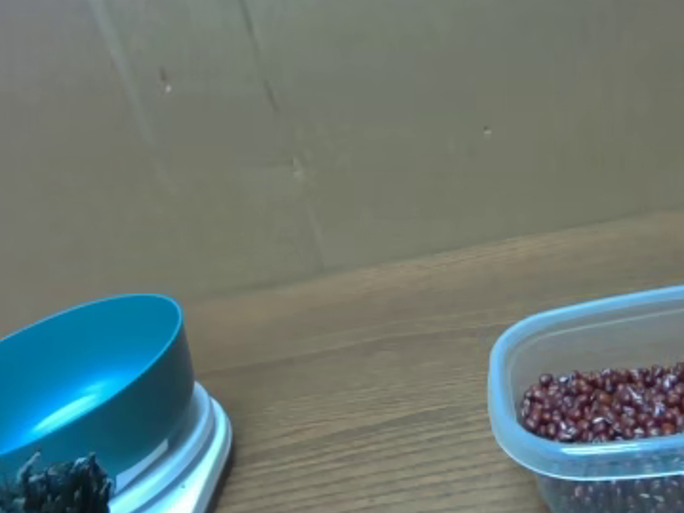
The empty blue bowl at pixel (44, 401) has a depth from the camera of 44.9 cm.
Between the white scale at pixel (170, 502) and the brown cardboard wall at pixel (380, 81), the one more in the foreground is the white scale.
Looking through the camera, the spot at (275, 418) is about 44.9 cm away.
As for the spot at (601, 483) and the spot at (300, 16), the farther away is the spot at (300, 16).
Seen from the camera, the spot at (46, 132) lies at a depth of 65.9 cm.
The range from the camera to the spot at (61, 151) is 66.5 cm.
